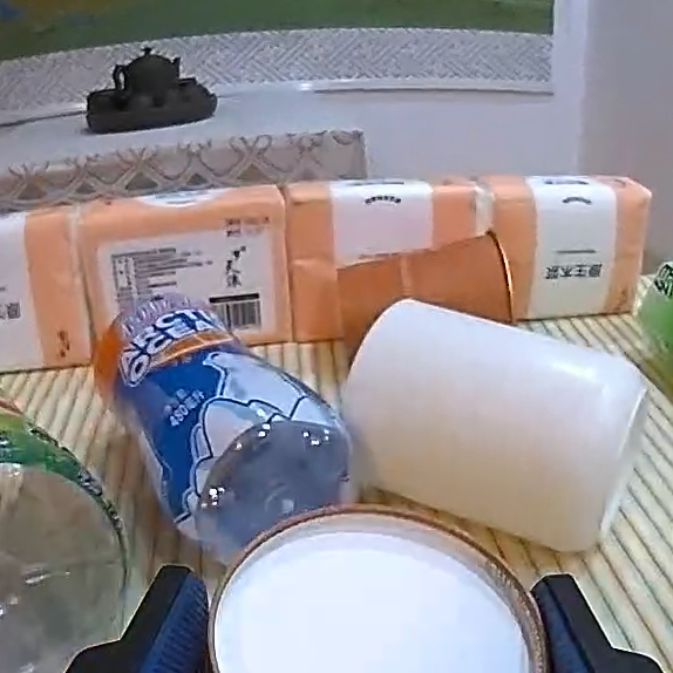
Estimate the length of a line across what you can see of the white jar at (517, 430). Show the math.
True size ≈ 10.1 cm
Edge pixels: (349, 374), (631, 468)
Apparent size = √((631 − 349)² + (468 − 374)²) = 297 px
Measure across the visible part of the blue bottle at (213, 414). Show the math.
True size ≈ 5.7 cm
Edge pixels: (142, 453), (289, 375)
Apparent size = √((289 − 142)² + (453 − 375)²) = 166 px
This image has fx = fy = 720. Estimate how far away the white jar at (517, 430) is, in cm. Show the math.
Depth = focal length × true size ÷ apparent size = 720 × 10.1 ÷ 297 = 24.5 cm
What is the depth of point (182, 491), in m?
0.22
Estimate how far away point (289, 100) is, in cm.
140.0
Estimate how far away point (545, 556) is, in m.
0.25
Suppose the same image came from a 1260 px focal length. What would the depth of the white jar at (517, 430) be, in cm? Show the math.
Depth = focal length × true size ÷ apparent size = 1260 × 10.1 ÷ 297 = 42.8 cm
